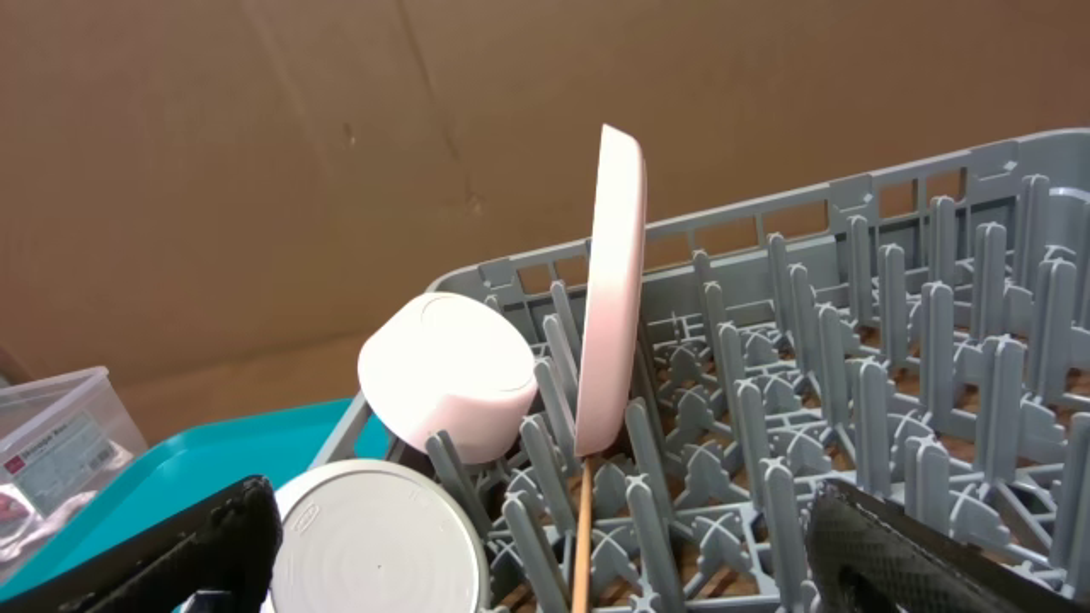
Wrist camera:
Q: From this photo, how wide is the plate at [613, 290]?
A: about 0.022 meters
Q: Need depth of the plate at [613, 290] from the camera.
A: about 0.234 meters
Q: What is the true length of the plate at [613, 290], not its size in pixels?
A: about 0.154 meters
